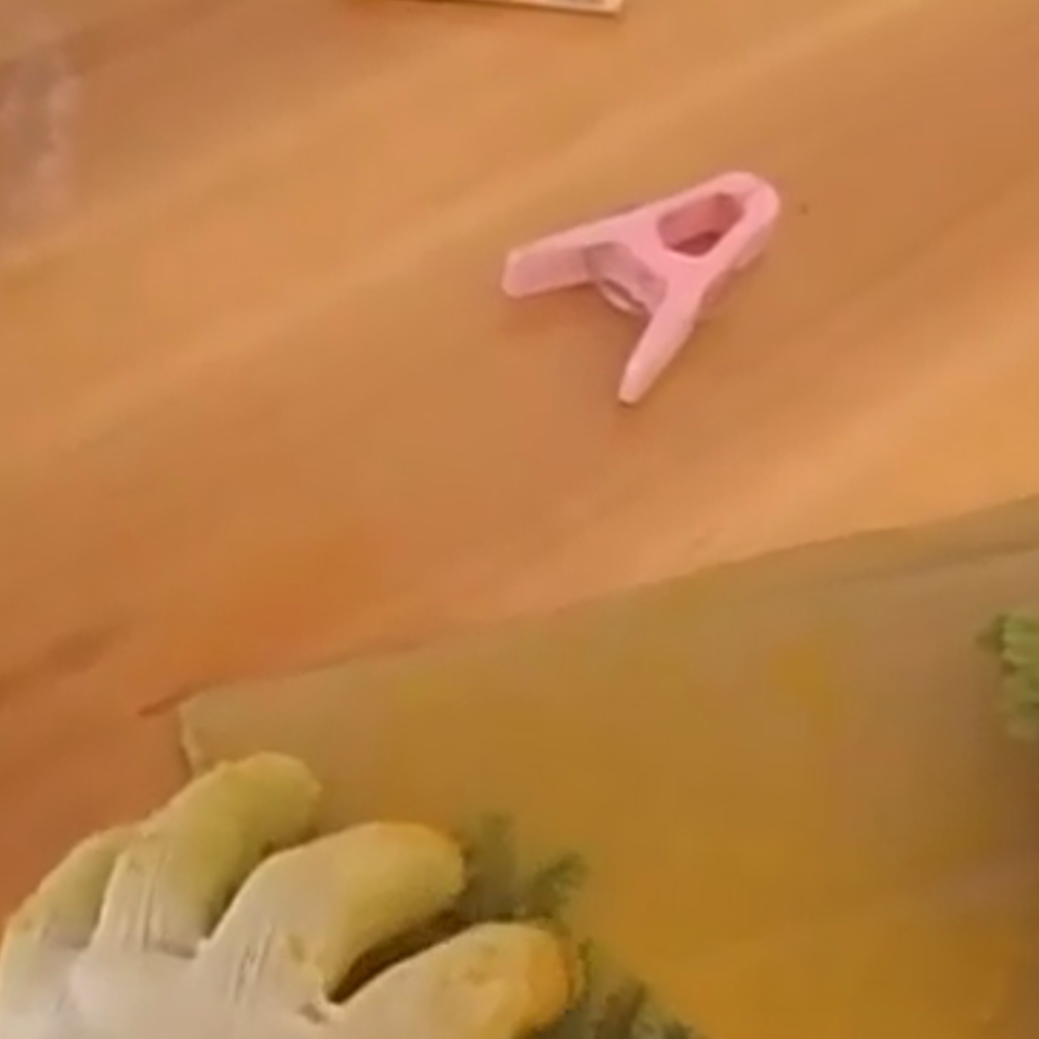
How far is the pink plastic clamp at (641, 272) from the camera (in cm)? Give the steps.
Edge pixels: (780, 210), (620, 380)
Real size ≈ 5.7 cm
Apparent size = sqrt((780 - 620)^2 + (380 - 210)^2) = 233 px
Focal length ≈ 1790 px
Distance = focal length * real size / apparent size = 1790 * 5.7 / 233 = 43.8 cm
